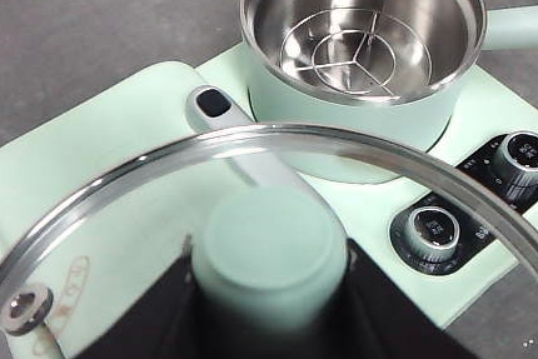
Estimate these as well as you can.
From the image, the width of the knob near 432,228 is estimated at 0.032 meters.
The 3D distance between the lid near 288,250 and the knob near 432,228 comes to 0.266 meters.
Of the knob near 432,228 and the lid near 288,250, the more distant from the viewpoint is the knob.
